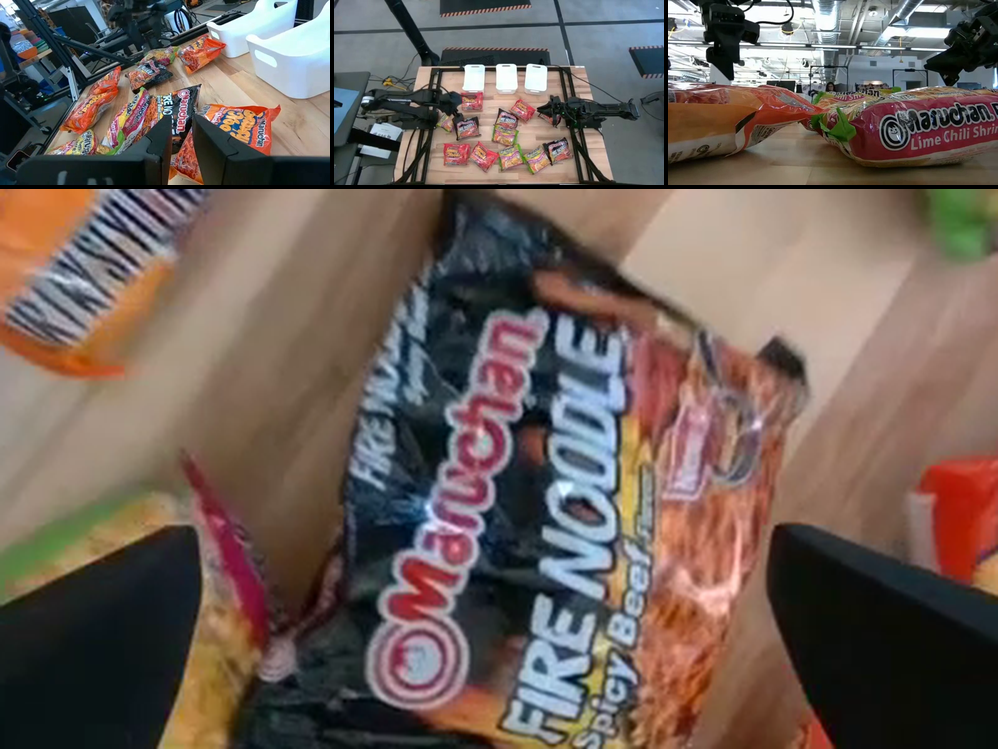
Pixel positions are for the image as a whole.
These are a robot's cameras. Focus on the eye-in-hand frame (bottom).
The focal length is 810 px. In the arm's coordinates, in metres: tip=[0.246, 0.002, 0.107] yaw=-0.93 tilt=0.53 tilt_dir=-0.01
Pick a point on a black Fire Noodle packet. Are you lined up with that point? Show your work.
Black Fire Noodle packet: pixel (541, 553)
Spot straight below the gripper: (348, 531)
Error right in the picture ≈ 0.042 m
Error up in the picture ≈ -0.005 m
Picture right, in the arm's axes = (cos(yaw), sin(yaw)) = (cos(-0.93), sin(-0.93)) = (0.598, -0.802)
Picture up, in the arm's axes = (-sin(yaw), cos(yaw)) = (0.802, 0.598)
Move = error right × picture right + error up × picture up = 0.042 × (0.598, -0.802) + (-0.005) × (0.802, 0.598) = (0.021, -0.037) m
New position = tip + move = (0.246, 0.002) + (0.021, -0.037) = (0.267, -0.035) m
Length of the move = √(0.021² + (-0.037)²) = 0.043 m
Lined up (within 0.02 m)? 0.043 ≥ 0.02, so no
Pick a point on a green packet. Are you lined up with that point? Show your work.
Green packet: pixel (215, 745)
Spot straight below the gripper: (348, 531)
Error right in the picture ≈ -0.027 m
Error up in the picture ≈ -0.045 m
Picture right, in the arm's axes = (cos(yaw), sin(yaw)) = (cos(-0.93), sin(-0.93)) = (0.598, -0.802)
Picture up, in the arm's axes = (-sin(yaw), cos(yaw)) = (0.802, 0.598)
Move = error right × picture right + error up × picture up = -0.027 × (0.598, -0.802) + (-0.045) × (0.802, 0.598) = (-0.052, -0.005) m
New position = tip + move = (0.246, 0.002) + (-0.052, -0.005) = (0.194, -0.003) m
Length of the move = √((-0.052)² + (-0.005)²) = 0.052 m
Lined up (within 0.02 m)? 0.052 ≥ 0.02, so no
